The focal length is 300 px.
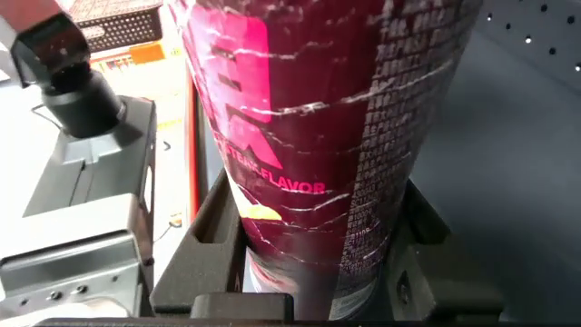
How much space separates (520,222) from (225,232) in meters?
0.18

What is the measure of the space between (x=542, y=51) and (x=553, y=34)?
1.3cm

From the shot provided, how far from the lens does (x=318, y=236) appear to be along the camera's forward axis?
7.4 cm

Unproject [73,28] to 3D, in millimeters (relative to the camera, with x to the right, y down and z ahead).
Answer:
(-248, -152, 340)

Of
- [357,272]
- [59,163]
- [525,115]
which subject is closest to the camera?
[357,272]

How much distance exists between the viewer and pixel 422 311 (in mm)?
73

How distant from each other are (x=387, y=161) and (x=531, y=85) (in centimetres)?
27.6

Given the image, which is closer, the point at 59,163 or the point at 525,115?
the point at 525,115

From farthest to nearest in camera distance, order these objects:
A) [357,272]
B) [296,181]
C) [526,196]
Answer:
[526,196] → [357,272] → [296,181]

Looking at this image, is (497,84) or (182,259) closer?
(182,259)

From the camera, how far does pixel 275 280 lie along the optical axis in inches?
3.77

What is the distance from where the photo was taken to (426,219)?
0.09 metres

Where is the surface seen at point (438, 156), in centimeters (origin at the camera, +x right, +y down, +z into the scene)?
(10.6, -0.4, 21.2)

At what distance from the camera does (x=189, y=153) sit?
222 mm

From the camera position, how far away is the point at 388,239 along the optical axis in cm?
9.0

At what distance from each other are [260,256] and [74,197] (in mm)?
353

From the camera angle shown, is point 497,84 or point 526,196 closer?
point 526,196

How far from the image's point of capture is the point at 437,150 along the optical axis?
21.6 cm

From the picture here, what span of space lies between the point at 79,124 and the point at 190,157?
262 millimetres

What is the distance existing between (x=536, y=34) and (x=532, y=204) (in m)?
0.16

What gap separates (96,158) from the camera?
385mm

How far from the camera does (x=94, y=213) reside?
327 millimetres

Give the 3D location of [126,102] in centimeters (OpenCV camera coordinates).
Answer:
(-23.8, -8.7, 43.4)
